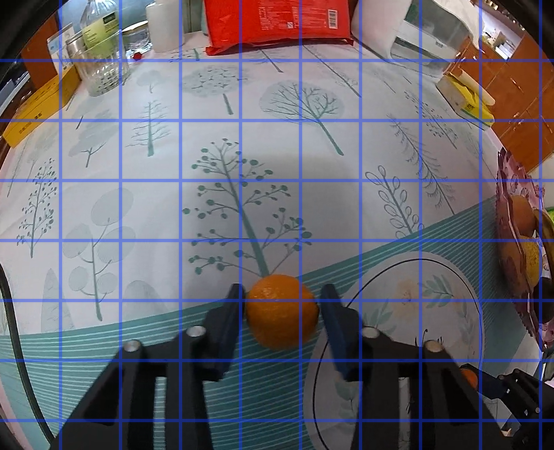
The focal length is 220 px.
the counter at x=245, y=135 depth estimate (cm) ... 18.5
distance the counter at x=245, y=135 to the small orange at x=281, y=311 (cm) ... 15.3
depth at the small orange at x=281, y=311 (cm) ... 9.7
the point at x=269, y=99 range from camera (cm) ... 21.1
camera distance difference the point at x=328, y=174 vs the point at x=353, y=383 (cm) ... 6.3
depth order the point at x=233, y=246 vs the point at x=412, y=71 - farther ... point at x=412, y=71
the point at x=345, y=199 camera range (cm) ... 17.1
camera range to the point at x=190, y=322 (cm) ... 12.2
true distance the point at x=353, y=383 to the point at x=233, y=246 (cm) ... 12.7
